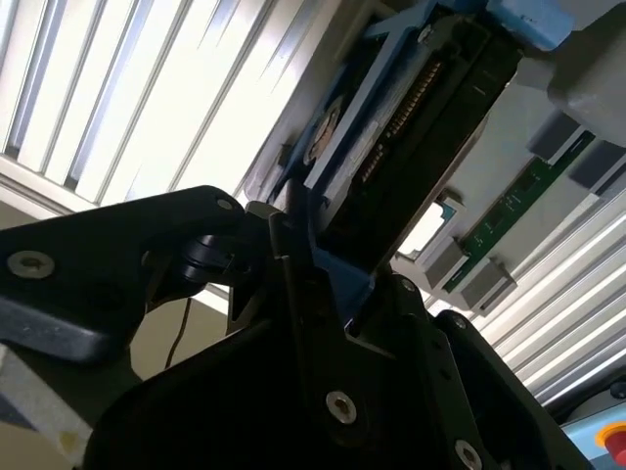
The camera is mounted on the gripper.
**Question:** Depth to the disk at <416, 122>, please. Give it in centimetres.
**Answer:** 10.6 cm from the camera.

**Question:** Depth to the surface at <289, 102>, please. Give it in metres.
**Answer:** Estimated at 0.241 m.

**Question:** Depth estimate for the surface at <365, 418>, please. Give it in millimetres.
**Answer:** 65 mm from the camera.

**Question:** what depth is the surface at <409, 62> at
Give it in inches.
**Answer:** The depth is 4.4 in.

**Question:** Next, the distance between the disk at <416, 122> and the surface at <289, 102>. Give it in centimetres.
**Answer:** approx 15.1 cm

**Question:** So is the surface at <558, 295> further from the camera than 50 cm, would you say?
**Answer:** nope

